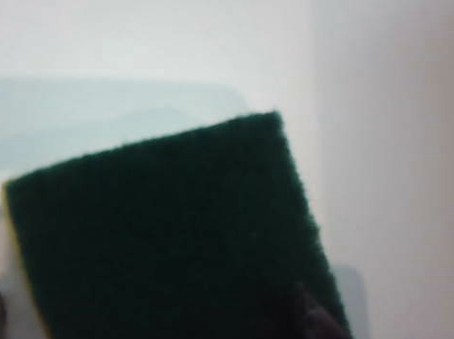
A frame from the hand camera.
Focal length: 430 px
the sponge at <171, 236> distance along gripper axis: 0.009 m
